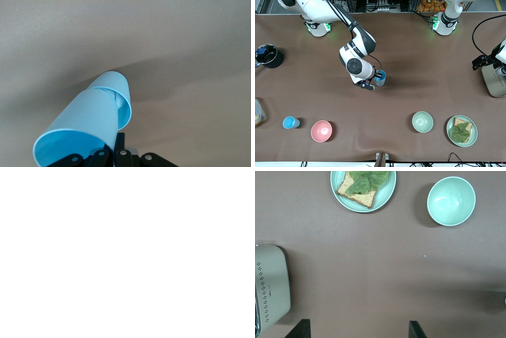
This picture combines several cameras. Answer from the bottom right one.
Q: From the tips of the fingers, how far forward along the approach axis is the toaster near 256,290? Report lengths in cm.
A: 25.7 cm.
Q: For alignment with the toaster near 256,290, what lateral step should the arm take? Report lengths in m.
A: Left 0.279 m.
